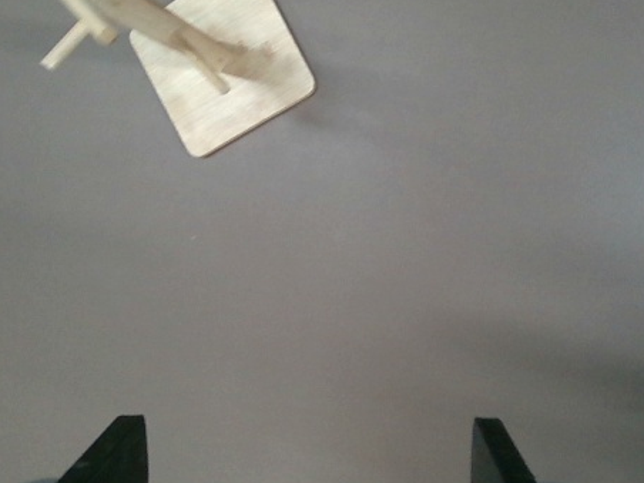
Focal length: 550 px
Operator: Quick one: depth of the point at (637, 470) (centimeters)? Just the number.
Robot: 57.2
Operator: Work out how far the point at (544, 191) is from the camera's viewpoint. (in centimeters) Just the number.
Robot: 56.0
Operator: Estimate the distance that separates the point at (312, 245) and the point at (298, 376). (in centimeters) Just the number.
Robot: 15.2
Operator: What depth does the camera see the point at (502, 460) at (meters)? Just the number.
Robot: 0.125
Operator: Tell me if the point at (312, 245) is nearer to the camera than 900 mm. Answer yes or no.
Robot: yes
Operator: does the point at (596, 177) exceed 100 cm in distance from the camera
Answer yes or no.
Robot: no
